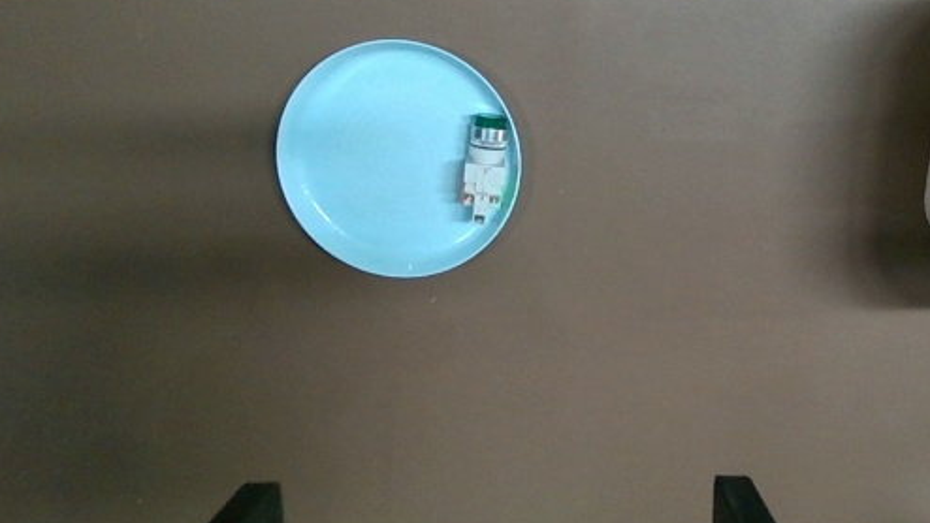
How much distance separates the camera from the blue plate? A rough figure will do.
22 in

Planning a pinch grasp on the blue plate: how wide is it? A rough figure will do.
7 in

